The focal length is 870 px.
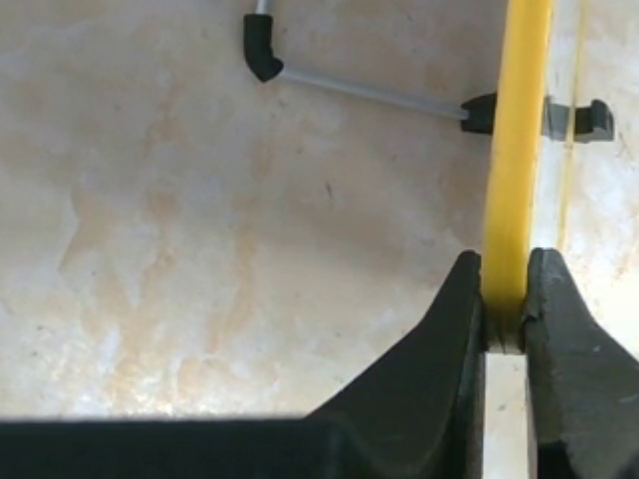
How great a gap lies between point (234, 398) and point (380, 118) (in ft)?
0.410

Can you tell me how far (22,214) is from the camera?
1.008ft

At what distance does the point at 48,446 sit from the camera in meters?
0.040

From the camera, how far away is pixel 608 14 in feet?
1.394

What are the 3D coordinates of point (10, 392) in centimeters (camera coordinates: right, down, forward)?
(-9.5, 4.8, 30.7)

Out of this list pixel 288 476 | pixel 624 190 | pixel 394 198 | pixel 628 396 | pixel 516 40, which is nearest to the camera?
pixel 288 476

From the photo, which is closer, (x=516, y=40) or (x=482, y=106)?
(x=516, y=40)

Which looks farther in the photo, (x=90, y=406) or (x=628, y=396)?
(x=90, y=406)

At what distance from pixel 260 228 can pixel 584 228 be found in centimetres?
17.0

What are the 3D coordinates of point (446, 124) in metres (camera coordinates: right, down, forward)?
(0.057, -0.051, 0.380)

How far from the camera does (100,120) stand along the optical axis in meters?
0.317

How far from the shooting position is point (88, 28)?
0.314 metres

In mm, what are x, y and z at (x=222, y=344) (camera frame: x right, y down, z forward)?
(-33, 38, 337)

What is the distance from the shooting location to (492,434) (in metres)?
0.392

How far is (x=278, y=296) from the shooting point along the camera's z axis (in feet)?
1.136

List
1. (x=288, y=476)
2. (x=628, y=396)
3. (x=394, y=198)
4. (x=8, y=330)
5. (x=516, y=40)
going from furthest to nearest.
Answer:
(x=394, y=198) → (x=8, y=330) → (x=516, y=40) → (x=628, y=396) → (x=288, y=476)

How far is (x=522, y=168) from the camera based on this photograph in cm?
12.3

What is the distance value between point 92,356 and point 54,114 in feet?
0.270

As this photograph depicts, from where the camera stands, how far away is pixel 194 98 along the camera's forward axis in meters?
0.331

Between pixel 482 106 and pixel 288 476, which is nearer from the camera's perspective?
pixel 288 476

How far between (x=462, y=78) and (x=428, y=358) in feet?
0.993

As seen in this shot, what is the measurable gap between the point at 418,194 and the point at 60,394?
0.155 m
